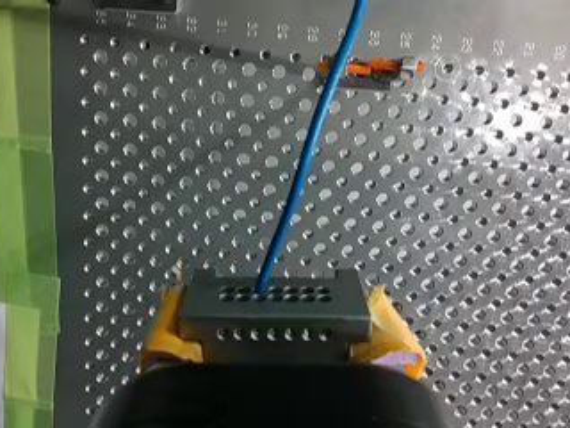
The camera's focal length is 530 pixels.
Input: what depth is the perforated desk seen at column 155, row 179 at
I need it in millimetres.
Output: 380 mm
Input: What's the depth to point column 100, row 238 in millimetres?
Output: 389 mm
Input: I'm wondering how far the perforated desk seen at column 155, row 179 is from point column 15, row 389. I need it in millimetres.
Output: 209 mm
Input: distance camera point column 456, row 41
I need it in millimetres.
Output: 356 mm
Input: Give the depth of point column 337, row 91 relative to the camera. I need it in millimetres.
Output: 363 mm
